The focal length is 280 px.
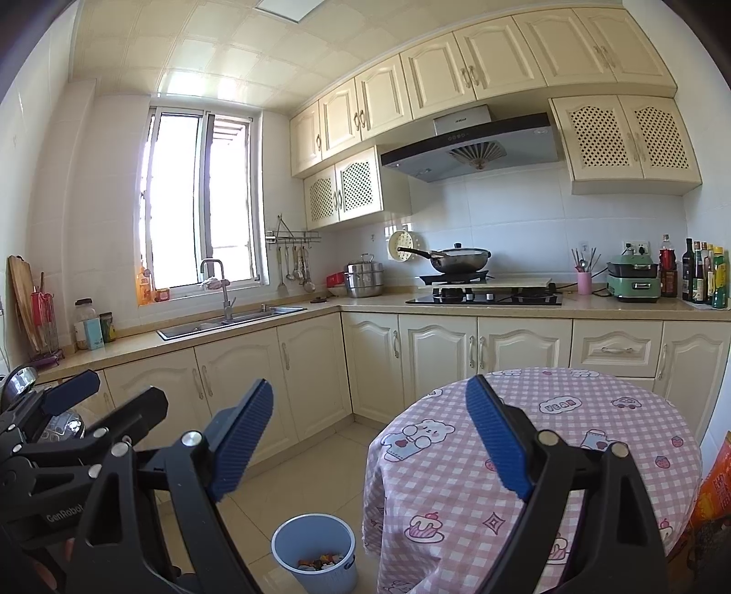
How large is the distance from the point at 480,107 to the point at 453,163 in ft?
1.247

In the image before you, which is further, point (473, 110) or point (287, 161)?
point (287, 161)

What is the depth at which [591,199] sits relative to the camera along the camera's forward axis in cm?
109.5

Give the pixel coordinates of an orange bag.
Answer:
(713, 485)

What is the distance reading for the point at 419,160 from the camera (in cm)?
132.8

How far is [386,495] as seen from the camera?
310 millimetres

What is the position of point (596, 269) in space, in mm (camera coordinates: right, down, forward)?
(1234, -196, 1145)

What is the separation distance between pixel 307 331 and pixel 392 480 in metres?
1.194

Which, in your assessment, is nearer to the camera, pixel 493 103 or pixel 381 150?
pixel 493 103

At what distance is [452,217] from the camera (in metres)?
1.693

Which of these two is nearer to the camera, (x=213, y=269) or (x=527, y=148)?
(x=527, y=148)

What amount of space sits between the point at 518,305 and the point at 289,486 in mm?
1329

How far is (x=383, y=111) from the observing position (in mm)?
1372

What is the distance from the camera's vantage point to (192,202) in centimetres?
154.8

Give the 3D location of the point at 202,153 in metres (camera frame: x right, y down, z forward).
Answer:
(-1.170, -1.073, 1.521)

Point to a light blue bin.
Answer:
[314,552]

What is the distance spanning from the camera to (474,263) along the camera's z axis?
135.6 centimetres

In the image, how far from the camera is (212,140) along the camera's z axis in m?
1.559

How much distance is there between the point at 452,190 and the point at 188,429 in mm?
1969
